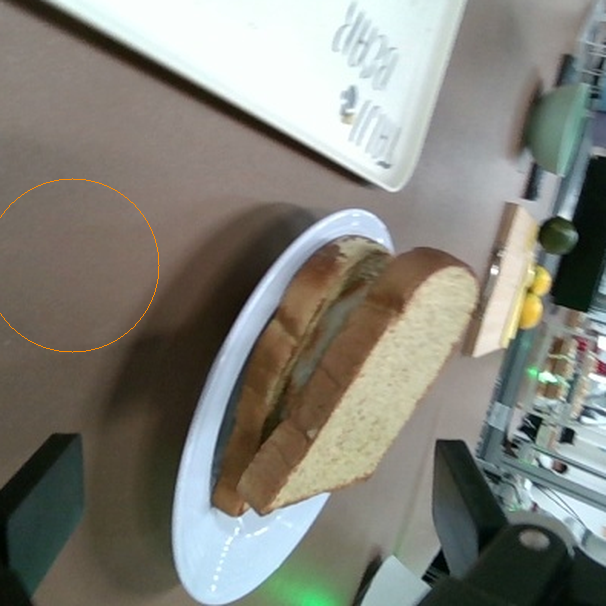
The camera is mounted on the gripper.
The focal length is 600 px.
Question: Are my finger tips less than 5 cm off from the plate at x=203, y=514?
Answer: no

